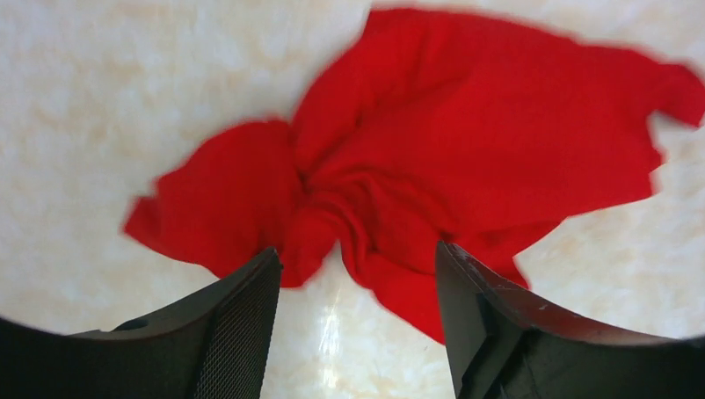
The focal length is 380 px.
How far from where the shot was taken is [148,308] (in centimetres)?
34.0

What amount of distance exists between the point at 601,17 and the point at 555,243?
0.778ft

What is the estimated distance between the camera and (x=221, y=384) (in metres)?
0.085

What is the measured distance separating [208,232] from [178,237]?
2.2 cm

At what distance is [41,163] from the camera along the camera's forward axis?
336mm

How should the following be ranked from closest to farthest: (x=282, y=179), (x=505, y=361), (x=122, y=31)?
(x=505, y=361) < (x=282, y=179) < (x=122, y=31)

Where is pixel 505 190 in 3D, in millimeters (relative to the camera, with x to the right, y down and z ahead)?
(132, -8, 323)

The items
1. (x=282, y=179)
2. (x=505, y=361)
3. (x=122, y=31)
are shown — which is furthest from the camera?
(x=122, y=31)

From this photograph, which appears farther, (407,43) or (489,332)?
(407,43)

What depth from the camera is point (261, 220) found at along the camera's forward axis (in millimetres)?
309

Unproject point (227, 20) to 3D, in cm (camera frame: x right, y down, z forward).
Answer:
(-11.5, -16.4, 35.2)

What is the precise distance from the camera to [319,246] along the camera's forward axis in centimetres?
31.3

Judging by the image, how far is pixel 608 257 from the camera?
37.4 centimetres

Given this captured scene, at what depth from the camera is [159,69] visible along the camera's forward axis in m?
0.346

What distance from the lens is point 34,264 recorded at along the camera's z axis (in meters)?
0.334

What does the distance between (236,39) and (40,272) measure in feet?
0.883

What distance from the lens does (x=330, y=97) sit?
0.327 meters

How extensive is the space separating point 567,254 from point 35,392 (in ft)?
1.360

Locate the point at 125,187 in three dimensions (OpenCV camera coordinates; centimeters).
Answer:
(-20.2, -1.1, 34.1)

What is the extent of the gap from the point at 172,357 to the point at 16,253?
1.235 feet

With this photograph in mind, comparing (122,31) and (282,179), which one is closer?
(282,179)

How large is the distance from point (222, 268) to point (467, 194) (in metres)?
0.210
